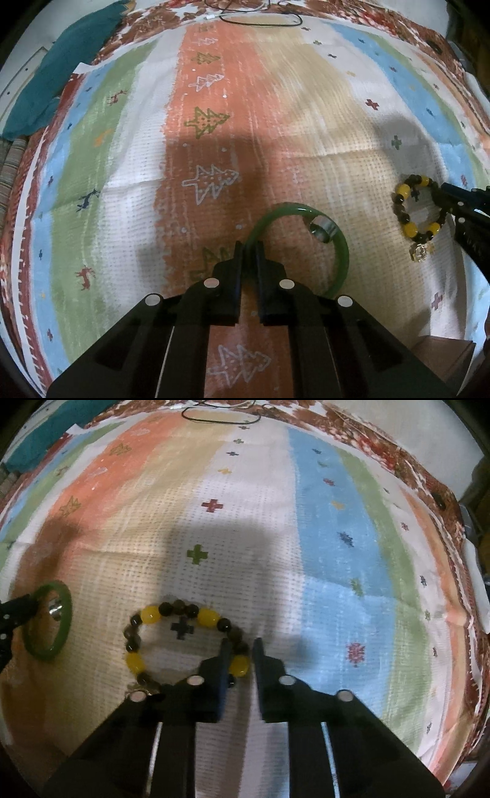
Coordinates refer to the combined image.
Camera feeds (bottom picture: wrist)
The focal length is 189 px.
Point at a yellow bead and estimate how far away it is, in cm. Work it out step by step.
Location: (240, 664)
Edges: (236, 678), (244, 655)
Apparent size = √((244 - 236)² + (678 - 655)²) = 24 px
Actual size ≈ 1.5 cm
Depth = focal length × actual size / apparent size = 189 × 1.5 / 24 = 11.8 cm
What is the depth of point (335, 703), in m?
0.06
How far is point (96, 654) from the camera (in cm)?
10.2
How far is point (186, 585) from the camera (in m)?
0.13
